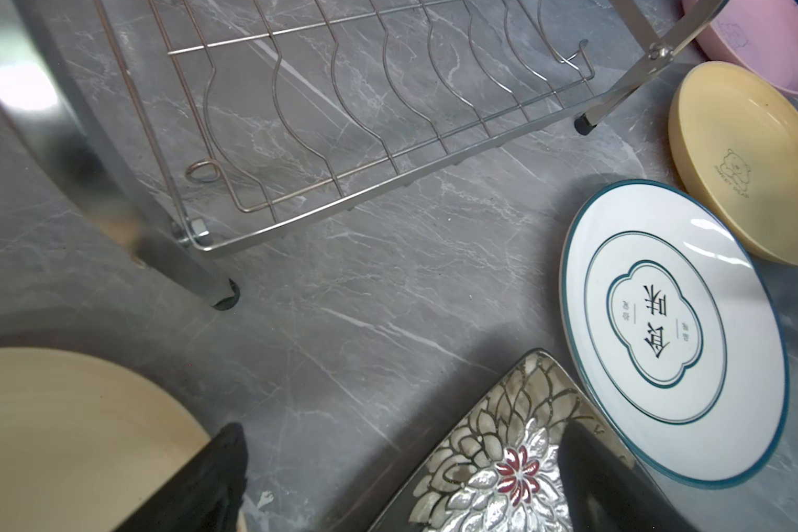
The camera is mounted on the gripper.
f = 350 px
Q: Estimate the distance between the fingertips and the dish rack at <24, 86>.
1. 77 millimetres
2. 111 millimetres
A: 2. 111 millimetres
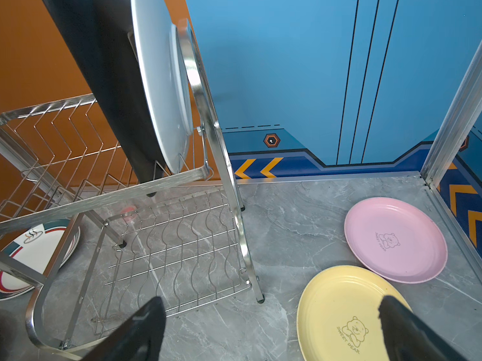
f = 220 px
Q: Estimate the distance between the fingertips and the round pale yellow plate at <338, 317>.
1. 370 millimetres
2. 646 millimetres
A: 1. 370 millimetres
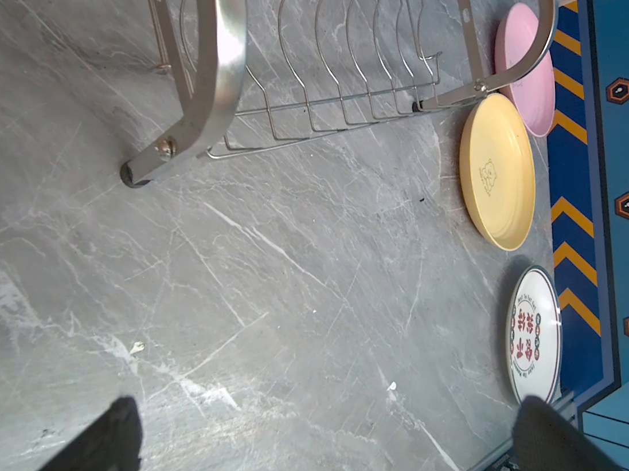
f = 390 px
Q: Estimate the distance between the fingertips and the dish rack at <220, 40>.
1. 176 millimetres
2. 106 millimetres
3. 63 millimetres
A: 2. 106 millimetres
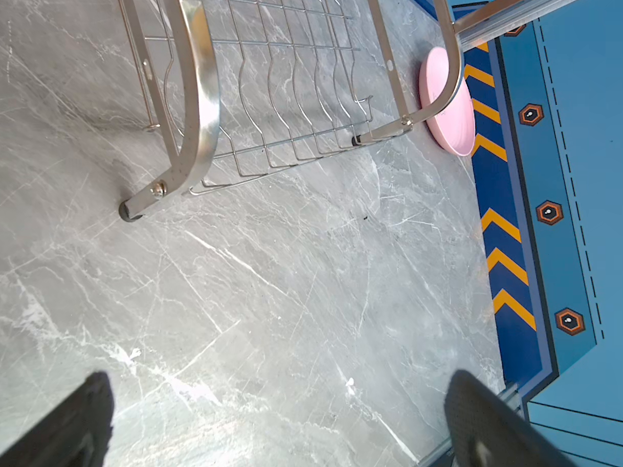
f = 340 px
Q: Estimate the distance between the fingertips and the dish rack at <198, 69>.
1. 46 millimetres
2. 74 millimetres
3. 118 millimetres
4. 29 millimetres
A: 3. 118 millimetres
